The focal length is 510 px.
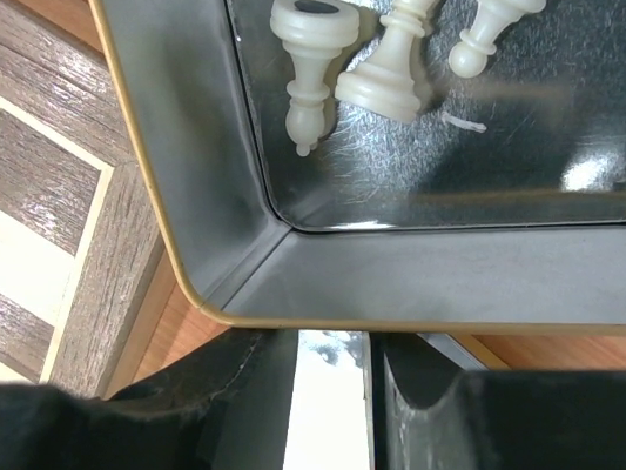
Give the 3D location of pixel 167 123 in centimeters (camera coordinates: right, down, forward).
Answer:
(-2.9, -2.2, 10.2)

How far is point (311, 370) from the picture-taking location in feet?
0.559

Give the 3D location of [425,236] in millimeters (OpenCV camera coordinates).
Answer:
(30, 0, 130)

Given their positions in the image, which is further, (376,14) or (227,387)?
(376,14)

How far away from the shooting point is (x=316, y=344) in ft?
0.542

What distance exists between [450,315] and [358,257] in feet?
0.108

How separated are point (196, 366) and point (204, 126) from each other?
54 mm

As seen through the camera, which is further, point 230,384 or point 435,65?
point 435,65

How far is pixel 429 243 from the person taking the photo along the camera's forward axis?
12.6cm

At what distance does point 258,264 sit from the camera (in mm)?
128

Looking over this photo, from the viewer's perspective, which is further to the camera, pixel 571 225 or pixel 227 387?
pixel 571 225

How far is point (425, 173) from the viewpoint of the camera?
12.9 cm

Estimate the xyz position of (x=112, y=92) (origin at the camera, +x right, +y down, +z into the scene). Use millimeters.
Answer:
(-47, -34, 122)

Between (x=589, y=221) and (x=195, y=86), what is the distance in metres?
0.100

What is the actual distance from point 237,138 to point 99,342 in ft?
0.261

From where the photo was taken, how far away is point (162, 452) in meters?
0.051

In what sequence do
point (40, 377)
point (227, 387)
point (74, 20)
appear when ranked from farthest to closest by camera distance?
point (40, 377) → point (74, 20) → point (227, 387)

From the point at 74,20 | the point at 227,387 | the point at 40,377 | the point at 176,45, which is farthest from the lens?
the point at 40,377

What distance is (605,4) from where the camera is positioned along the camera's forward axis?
0.338 ft

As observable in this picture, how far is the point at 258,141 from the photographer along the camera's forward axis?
0.138 meters

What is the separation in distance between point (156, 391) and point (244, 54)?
0.087 meters

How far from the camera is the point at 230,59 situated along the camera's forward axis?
0.414 feet
